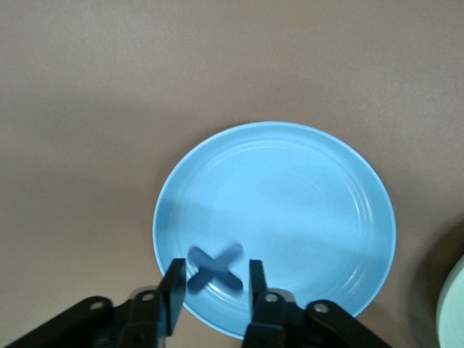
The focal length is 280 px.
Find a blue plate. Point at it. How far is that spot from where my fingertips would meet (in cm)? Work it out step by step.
Where the fingertips would meet: pixel (216, 283), depth ~ 16.4 cm
Blue plate: pixel (279, 193), depth ~ 24.0 cm
Forward = object depth - fingertip depth = 24.0 - 16.4 = 7.6 cm
Right of the fingertips ~ 4.9 cm
Down from the fingertips ~ -4.8 cm
Straight-line distance = sqrt(forward**2 + right**2 + down**2) = sqrt(7.6**2 + 4.9**2 + (-4.8)**2) = 10.2 cm
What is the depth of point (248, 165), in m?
0.236
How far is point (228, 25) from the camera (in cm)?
21.9
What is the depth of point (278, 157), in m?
0.231
